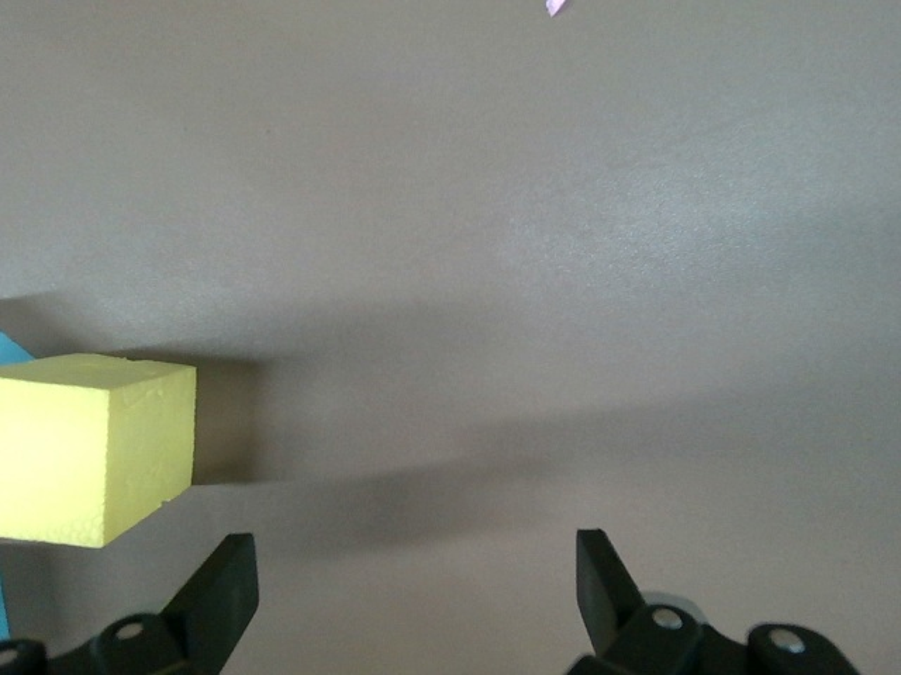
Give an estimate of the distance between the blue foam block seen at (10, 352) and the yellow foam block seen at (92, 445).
Roughly 3.9 inches
